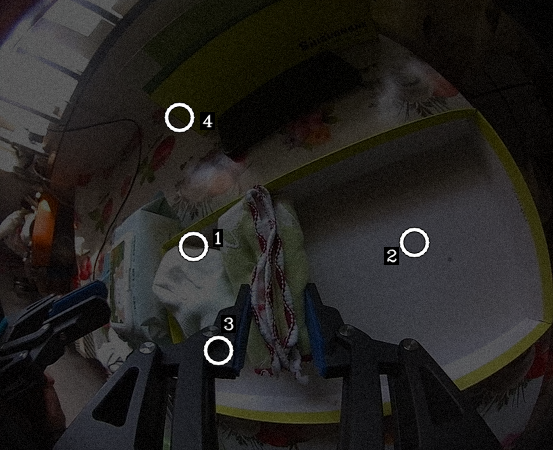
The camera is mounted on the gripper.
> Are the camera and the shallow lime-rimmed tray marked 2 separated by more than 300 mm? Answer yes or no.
no
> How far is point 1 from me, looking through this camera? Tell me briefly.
Point 1 lies at roughly 180 mm from the camera.
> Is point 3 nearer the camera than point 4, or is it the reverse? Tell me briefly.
Of point 4 and point 3, the one nearer the lens is point 3.
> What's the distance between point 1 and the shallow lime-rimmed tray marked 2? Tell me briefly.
The 3D distance between point 1 and the shallow lime-rimmed tray marked 2 comes to 175 mm.
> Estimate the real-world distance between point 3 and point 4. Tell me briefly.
Going straight from point 3 to point 4 covers 250 mm.
